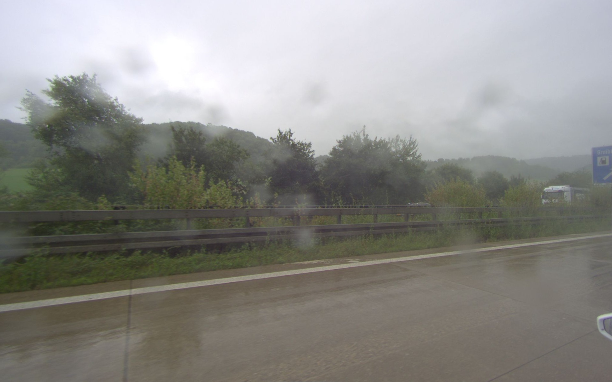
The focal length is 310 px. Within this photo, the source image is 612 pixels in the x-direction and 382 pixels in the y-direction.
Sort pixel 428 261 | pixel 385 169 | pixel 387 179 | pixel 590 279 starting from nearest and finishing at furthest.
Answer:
pixel 428 261 < pixel 590 279 < pixel 385 169 < pixel 387 179

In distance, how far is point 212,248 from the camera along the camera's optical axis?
7.12 meters

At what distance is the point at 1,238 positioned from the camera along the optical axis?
5159 mm

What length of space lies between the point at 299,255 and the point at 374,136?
3570 cm

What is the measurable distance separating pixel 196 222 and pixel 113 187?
23447 mm

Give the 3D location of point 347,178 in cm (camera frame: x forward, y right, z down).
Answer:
(3923, 492, -175)

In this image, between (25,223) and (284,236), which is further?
(284,236)

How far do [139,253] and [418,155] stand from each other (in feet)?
144

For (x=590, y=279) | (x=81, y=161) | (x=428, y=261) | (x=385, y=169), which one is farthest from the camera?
(x=385, y=169)

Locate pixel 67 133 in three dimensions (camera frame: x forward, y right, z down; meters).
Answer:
(26.45, -20.27, -4.81)

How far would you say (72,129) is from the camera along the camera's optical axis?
996 inches

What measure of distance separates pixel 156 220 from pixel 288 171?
89.6 feet

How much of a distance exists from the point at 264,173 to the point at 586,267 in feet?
92.3

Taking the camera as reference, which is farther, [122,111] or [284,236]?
[122,111]

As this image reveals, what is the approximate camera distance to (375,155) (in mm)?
39475

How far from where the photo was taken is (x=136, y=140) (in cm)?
2751

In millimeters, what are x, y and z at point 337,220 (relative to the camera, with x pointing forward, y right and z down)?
(8806, 824, 725)

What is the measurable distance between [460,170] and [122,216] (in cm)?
5085

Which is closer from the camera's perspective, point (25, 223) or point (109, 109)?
point (25, 223)

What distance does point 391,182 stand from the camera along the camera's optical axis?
42340mm

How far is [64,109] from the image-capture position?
25325 millimetres

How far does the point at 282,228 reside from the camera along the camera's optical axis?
747 centimetres

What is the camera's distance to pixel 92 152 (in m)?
25.3
